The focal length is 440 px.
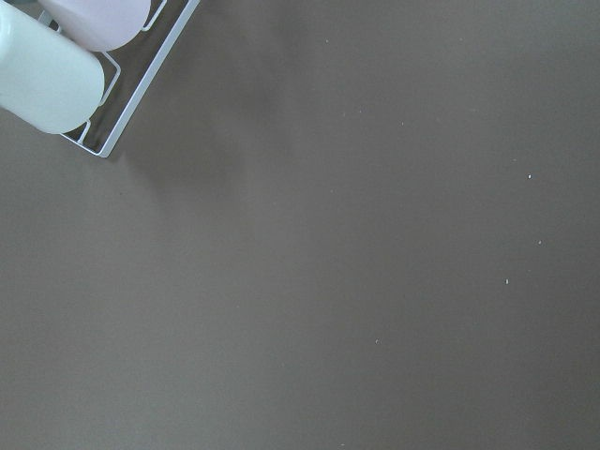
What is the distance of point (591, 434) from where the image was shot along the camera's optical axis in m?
0.384

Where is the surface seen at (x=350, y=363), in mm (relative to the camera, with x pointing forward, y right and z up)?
(406, 46, -126)

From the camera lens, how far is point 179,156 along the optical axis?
0.428 m

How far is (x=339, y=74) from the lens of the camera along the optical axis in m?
0.417

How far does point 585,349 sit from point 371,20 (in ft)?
1.181

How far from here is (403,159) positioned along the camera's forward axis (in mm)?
408

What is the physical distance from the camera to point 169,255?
425 millimetres

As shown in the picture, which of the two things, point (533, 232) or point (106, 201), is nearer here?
point (533, 232)

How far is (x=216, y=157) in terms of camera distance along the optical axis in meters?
0.425

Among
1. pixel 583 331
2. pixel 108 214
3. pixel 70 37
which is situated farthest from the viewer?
pixel 108 214

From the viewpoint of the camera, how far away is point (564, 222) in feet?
1.290

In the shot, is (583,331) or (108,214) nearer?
(583,331)

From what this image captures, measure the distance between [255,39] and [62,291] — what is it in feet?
1.029

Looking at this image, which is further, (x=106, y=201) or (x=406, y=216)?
(x=106, y=201)

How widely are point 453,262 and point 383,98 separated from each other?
166 millimetres

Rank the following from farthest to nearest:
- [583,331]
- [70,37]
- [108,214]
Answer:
[108,214], [583,331], [70,37]

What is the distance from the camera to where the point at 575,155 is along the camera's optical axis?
0.395 metres

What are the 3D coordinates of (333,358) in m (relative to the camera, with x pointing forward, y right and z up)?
(0.407, 0.031, -0.122)

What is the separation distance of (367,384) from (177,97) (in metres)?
0.331

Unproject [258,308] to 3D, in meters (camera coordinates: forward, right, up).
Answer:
(0.416, -0.040, -0.078)

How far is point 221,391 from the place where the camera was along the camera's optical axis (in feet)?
1.364

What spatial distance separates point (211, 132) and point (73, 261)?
0.617 ft

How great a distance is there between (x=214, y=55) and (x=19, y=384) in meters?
0.382
